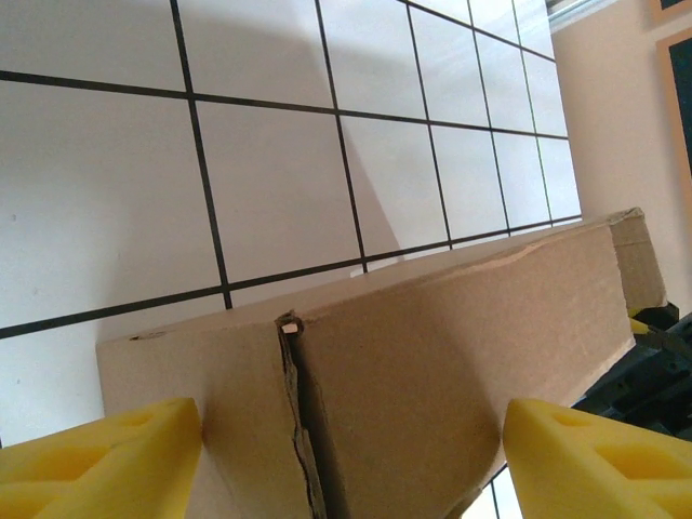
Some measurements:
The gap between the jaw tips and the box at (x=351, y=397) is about 2.2 cm.
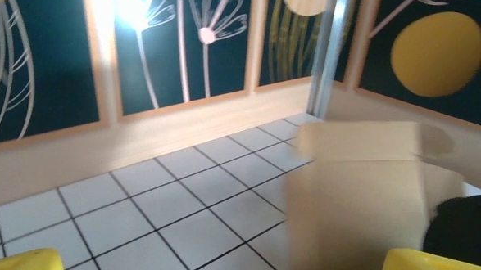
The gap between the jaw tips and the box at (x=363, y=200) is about 34.2 cm.
